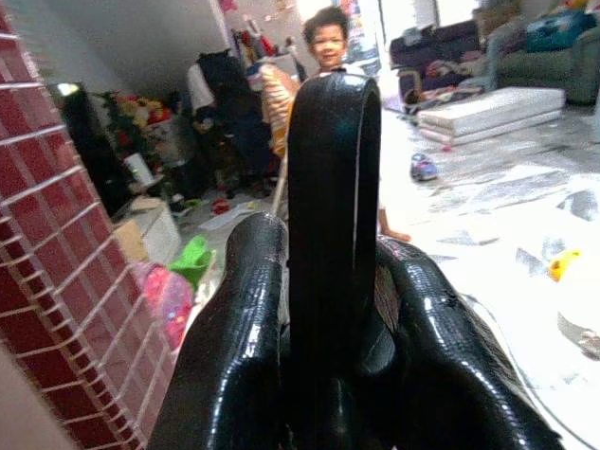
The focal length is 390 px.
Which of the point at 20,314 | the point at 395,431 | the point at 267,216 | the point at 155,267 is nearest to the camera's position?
the point at 395,431

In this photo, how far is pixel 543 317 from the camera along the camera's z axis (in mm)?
1133

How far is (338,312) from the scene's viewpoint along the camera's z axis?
6.6cm

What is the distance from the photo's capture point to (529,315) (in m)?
1.15

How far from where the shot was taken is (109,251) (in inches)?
20.55

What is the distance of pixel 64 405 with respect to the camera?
422mm

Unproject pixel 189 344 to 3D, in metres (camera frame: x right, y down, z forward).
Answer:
(-0.018, 0.019, 0.061)

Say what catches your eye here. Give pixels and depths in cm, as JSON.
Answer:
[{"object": "flat black handle", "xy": [333, 169], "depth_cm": 6.4}]

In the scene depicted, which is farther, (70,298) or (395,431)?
(70,298)

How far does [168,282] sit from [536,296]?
1116 millimetres

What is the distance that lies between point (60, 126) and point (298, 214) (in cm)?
51.9

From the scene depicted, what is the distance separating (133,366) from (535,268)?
4.397 ft

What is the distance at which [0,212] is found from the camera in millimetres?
344

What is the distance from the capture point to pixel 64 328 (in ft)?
1.29

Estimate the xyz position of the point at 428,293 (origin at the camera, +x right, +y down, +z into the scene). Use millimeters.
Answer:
(22, 12, 66)

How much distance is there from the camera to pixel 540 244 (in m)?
1.45

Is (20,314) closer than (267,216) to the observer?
No

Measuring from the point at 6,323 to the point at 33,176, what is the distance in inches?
5.85
